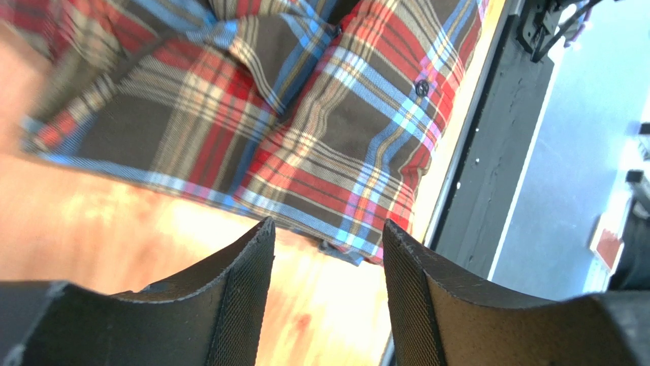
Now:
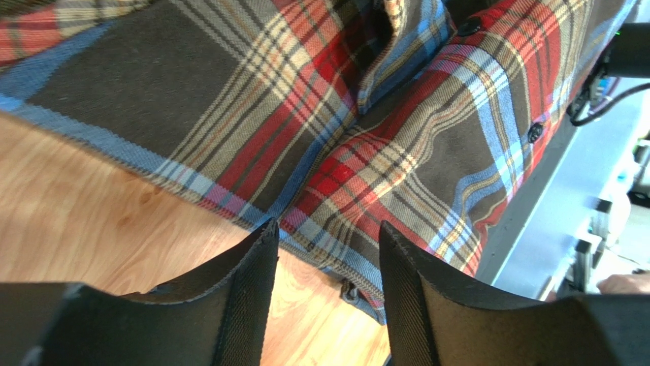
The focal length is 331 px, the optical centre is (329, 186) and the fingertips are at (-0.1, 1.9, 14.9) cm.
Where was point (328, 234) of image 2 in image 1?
[263, 197]
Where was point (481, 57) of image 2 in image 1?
[341, 52]
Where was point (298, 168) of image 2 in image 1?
[243, 160]
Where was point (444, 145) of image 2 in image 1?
[341, 119]
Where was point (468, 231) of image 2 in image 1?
[386, 175]
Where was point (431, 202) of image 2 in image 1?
[345, 161]
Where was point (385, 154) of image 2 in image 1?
[288, 137]
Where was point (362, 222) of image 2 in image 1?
[291, 186]
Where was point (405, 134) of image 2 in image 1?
[297, 120]
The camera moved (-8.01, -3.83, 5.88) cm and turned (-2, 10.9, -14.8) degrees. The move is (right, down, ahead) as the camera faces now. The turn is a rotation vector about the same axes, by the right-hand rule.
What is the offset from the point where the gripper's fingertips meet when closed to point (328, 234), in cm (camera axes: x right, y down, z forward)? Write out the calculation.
Same point in image 1: (263, 197)
Lens distortion: small
Corrected for the turn = (263, 197) rotated by (2, -10.9, 14.8) degrees = (196, 159)
Disparity in x = 196 − 328 = -132 px
Pixels from centre = 196 − 329 = -133 px
Depth = (focal length × move right − pixels from centre × move ahead) ÷ disparity = (331 × (-8.01) − (-133) × 5.88) ÷ (-132) = (-2651.31 − (-782.04)) ÷ (-132) = -1869.27 ÷ (-132) = 14.2 cm
Right of the camera = (x − centre x) × depth ÷ focal length = (328 − 329) × 14.2 ÷ 331 = 0.0 cm
Down from the camera = (y − centre y) × depth ÷ focal length = (234 − 186) × 14.2 ÷ 331 = 2.1 cm
From the fingertips = (right, down, depth) − fingertips = (0.0, 2.1, 14.2) − (-0.1, 1.9, 14.9) = (0.1, 0.2, -0.7) cm
Between the fingers? yes
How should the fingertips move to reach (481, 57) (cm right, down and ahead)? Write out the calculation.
Same point in image 1: (341, 52)
Lens distortion: small
Corrected for the turn = (341, 52) rotated by (2, -10.9, 14.8) degrees = (314, 38)
Disparity in x = 314 − 481 = -167 px
Pixels from centre = 314 − 329 = -15 px
Depth = (focal length × move right − pixels from centre × move ahead) ÷ disparity = (331 × (-8.01) − (-15) × 5.88) ÷ (-167) = (-2651.31 − (-88.2)) ÷ (-167) = -2563.11 ÷ (-167) = 15.3 cm
Right of the camera = (x − centre x) × depth ÷ focal length = (481 − 329) × 15.3 ÷ 331 = 7.0 cm
Down from the camera = (y − centre y) × depth ÷ focal length = (57 − 186) × 15.3 ÷ 331 = -6.0 cm
From the fingertips = (right, down, depth) − fingertips = (7.0, -6.0, 15.3) − (-0.1, 1.9, 14.9) = (7.1, -7.9, 0.4) cm
Between the fingers? no
